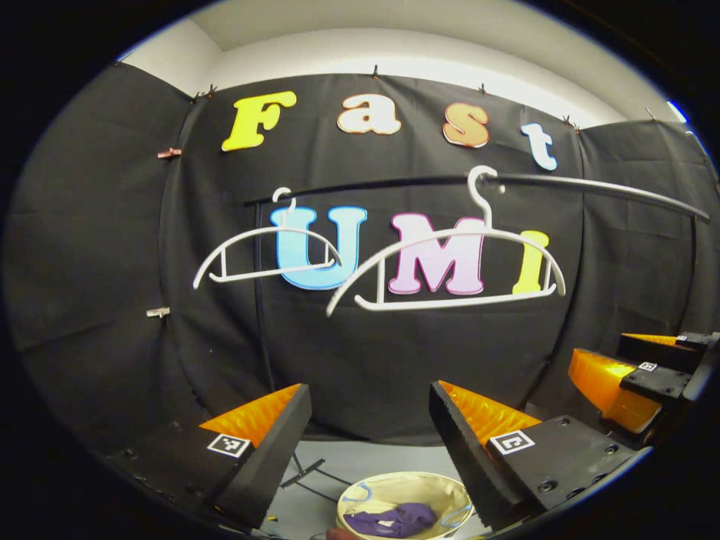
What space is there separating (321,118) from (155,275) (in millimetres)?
978

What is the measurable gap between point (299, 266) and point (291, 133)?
0.569 metres

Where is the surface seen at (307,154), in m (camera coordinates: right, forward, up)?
(-0.190, 0.776, 0.469)

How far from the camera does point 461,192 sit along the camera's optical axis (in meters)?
0.722

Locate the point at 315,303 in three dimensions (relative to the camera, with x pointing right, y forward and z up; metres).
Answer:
(-0.151, 0.804, -0.127)

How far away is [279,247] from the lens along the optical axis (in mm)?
815

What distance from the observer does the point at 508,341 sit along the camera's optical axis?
28.89 inches

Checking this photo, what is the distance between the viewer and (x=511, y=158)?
27.49 inches

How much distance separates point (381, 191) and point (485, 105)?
652mm

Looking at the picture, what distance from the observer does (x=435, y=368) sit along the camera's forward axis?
758 mm

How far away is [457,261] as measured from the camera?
720mm

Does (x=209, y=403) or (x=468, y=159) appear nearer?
(x=468, y=159)

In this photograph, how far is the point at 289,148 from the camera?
771 mm

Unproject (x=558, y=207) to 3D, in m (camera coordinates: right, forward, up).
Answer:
(0.738, 0.671, 0.271)

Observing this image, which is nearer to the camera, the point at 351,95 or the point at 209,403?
the point at 351,95

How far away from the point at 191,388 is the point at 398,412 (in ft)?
3.303

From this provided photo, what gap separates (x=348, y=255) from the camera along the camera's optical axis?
780 mm

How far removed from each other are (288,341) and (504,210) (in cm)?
91.8

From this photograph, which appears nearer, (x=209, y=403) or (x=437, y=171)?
(x=437, y=171)

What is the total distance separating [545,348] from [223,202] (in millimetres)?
1425

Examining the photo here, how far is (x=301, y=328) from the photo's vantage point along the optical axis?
2.685 feet
